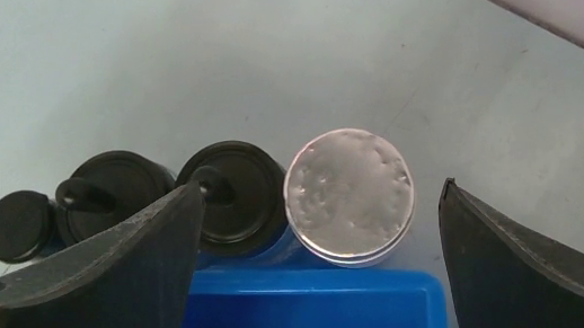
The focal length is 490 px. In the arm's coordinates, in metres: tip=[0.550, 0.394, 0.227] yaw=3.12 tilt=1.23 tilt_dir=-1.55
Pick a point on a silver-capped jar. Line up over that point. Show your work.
Silver-capped jar: pixel (350, 196)
Spot straight below the gripper: (336, 227)
Offset right in the picture ≈ 0.006 m
Offset up in the picture ≈ 0.013 m
Picture right, in the arm's axes = (cos(yaw), sin(yaw)) = (cos(3.12), sin(3.12)) = (-1.000, 0.022)
Picture up, in the arm's axes = (-sin(yaw), cos(yaw)) = (-0.022, -1.000)
Move = offset right × picture right + offset up × picture up = 0.006 × (-1.000, 0.022) + 0.013 × (-0.022, -1.000) = (-0.006, -0.013) m
Goal = tip + move = (0.550, 0.394) + (-0.006, -0.013) = (0.544, 0.381) m
Distance to move = √((-0.006)² + (-0.013)²) = 0.014 m
Lined up already (within 0.02 m)? 0.014 < 0.02, so yes
